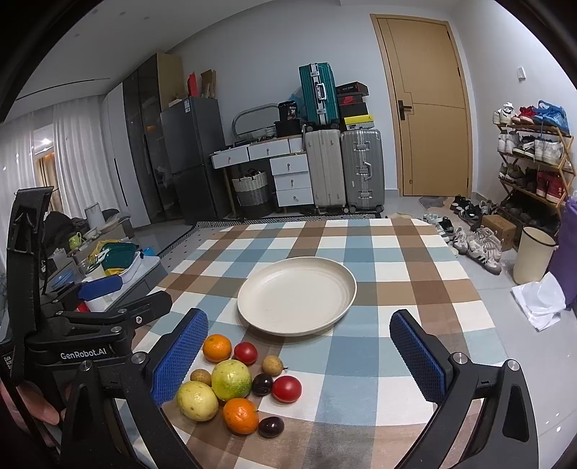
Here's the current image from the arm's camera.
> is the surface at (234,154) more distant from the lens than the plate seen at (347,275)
Yes.
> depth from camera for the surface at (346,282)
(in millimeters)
That's 421mm.
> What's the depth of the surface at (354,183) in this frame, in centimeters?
207.1cm from the camera.
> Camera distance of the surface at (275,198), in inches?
About 99.3in from the camera.
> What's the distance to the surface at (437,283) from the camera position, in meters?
It's roughly 0.385m from the lens.
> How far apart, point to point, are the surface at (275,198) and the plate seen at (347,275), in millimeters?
Looks like 2223mm.
